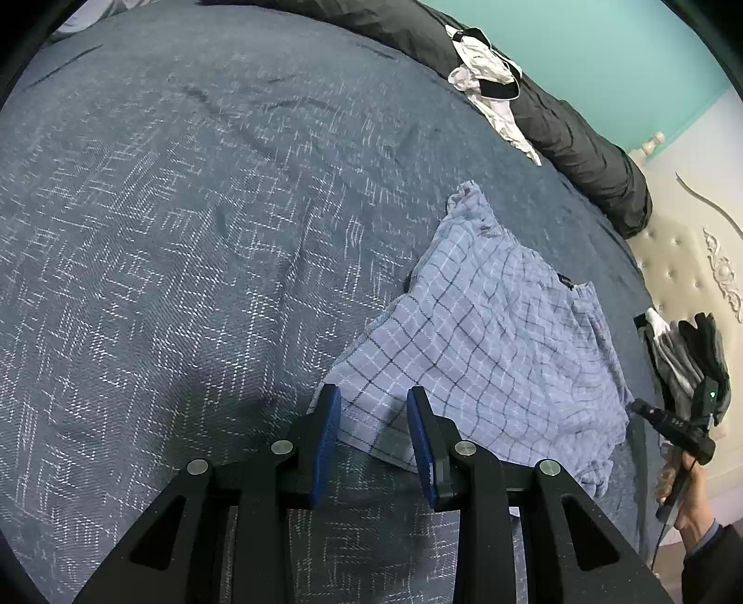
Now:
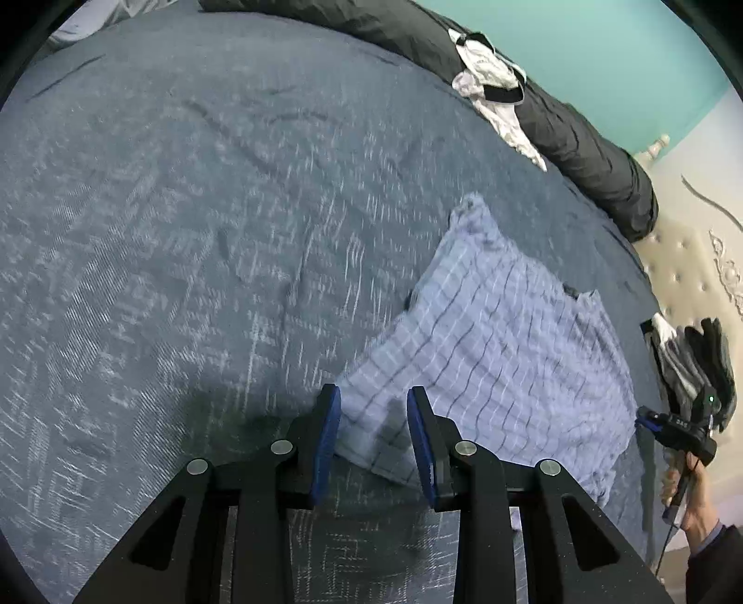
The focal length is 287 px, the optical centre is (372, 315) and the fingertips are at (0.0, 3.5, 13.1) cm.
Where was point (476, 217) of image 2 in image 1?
[473, 203]
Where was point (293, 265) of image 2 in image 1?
[293, 243]
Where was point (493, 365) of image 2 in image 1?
[492, 349]
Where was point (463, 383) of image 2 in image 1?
[463, 365]
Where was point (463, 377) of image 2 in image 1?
[463, 359]
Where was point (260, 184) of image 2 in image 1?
[259, 165]
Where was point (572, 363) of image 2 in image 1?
[569, 351]
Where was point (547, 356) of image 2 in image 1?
[544, 342]
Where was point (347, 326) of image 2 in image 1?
[347, 306]
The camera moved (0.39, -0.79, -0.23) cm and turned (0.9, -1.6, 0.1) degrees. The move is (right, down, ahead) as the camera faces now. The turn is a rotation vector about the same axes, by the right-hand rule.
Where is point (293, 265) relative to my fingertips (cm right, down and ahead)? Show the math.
Same point in image 1: (293, 243)
Lens distortion: small
With the camera's turn undone = (293, 243) rotated by (-0.9, 1.6, -0.1) degrees = (302, 248)
Parallax in y = 248 - 265 = -17 px
Pixels from centre = 248 - 315 = -67 px
Depth = (focal length * move down - pixels from centre * move ahead) / parallax = (287 * (-0.79) - (-67) * (-0.23)) / (-17) = (-226.73 - 15.41) / (-17) = -242.14 / (-17) = 14.2 cm
Right of the camera ≈ -4.1 cm
Down from the camera ≈ -2.6 cm
From the fingertips = (right, down, depth) - fingertips = (-4.1, -2.6, 14.2) - (0.0, 3.5, 13.1) = (-4.1, -6.1, 1.1) cm
Is that point where the fingertips would close? no
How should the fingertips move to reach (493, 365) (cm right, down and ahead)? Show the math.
Same point in image 1: (492, 349)
Lens distortion: too large to triangulate
Depth ≈ 17.3 cm
Right of the camera ≈ 7.8 cm
Down from the camera ≈ 3.2 cm
From the fingertips = (right, down, depth) - fingertips = (7.8, 3.2, 17.3) - (0.0, 3.5, 13.1) = (7.8, -0.3, 4.2) cm
Is that point where the fingertips would close? no
